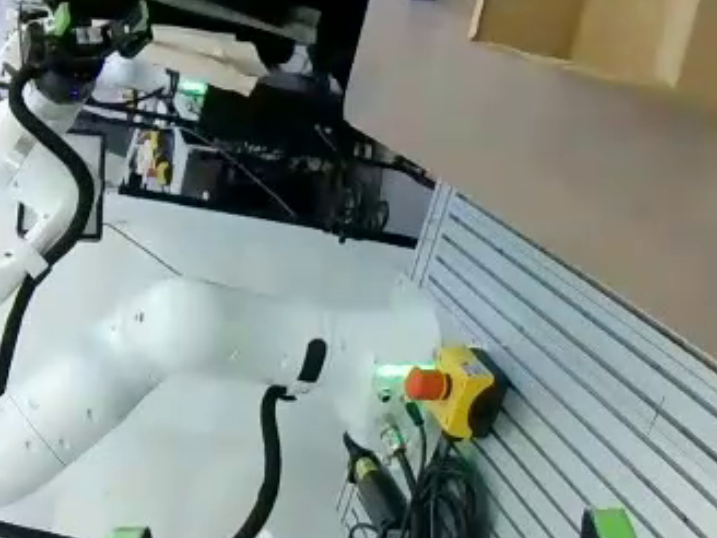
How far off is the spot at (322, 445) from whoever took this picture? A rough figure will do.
134 centimeters.

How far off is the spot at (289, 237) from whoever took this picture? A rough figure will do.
129 centimeters.

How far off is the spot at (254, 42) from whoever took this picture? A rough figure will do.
203 centimeters.

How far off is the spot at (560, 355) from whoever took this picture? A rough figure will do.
79 centimeters.

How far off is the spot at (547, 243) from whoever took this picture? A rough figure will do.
61 centimeters.

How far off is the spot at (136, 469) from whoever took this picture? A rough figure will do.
136 centimeters.

